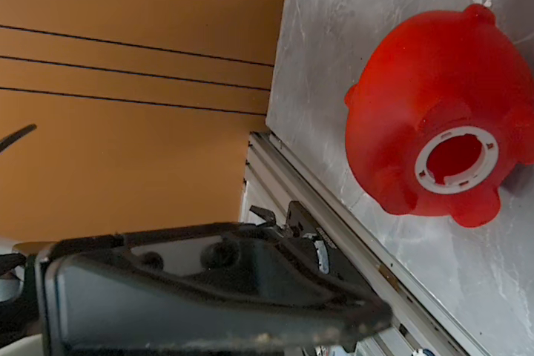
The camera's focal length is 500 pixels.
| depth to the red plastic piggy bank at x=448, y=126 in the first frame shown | 25.0 centimeters. |
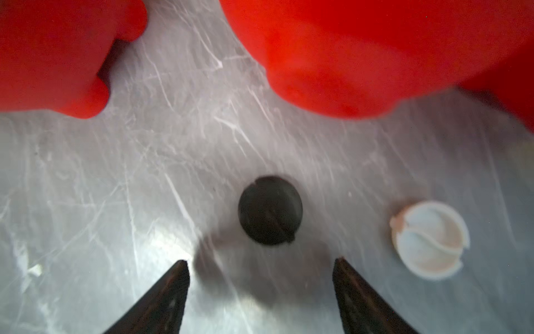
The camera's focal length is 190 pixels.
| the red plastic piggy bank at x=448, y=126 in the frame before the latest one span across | 9.9 centimeters. |
